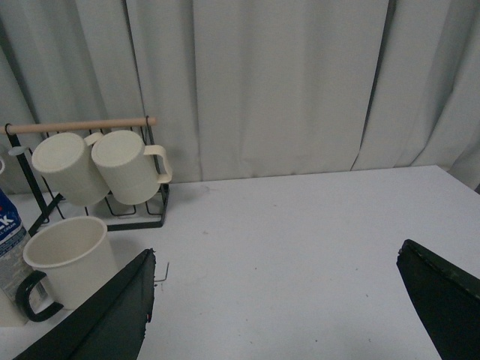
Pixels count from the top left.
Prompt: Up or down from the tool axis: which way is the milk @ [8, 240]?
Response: down

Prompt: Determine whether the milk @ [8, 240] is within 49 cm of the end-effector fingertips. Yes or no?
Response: yes

